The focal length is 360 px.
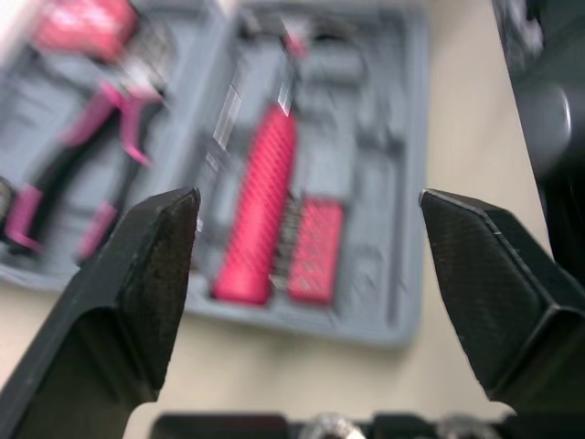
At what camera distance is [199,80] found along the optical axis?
0.191 metres

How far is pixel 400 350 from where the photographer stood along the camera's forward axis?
0.503 ft

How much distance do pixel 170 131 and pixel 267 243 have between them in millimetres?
80

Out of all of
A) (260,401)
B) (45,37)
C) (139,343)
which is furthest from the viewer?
(45,37)

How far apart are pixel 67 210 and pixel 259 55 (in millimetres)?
139

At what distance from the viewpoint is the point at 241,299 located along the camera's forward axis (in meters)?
0.149

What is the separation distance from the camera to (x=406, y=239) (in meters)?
0.159

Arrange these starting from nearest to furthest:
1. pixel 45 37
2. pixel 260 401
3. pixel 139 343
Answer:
pixel 139 343 → pixel 260 401 → pixel 45 37

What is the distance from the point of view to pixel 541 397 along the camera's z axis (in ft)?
0.199

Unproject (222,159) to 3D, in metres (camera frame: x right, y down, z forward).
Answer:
(-0.038, -0.032, 0.193)

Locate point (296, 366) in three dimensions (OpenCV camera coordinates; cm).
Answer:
(0.2, 6.4, 15.5)

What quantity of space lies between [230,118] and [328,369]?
137mm

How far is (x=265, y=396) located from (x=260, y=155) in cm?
10.9

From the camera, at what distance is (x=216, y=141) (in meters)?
0.193

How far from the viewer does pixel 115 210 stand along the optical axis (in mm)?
176

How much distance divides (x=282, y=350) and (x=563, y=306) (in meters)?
0.123

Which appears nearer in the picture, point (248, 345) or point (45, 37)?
point (248, 345)

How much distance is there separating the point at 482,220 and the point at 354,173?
113mm

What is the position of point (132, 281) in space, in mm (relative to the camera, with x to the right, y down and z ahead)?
(-26, 10, 58)

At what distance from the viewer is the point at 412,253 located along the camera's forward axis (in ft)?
0.515

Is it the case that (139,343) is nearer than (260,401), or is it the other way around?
(139,343)

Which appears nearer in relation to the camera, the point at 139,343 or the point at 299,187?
the point at 139,343

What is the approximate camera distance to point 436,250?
0.089 meters
